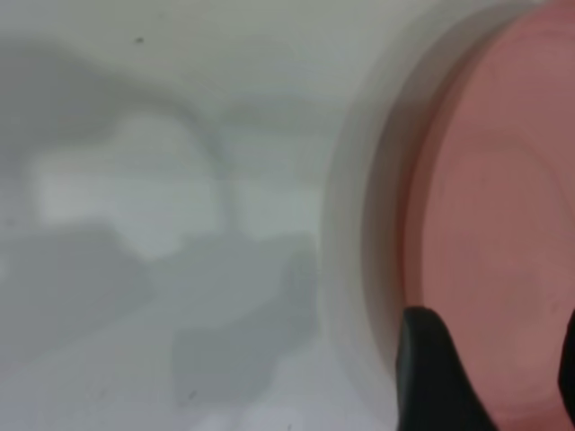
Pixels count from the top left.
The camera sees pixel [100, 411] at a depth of 6 in.
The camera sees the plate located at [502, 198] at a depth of 9 in.
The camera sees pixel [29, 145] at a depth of 6 in.
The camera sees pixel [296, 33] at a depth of 7 in.
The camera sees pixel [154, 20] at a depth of 6 in.
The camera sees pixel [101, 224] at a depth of 6 in.
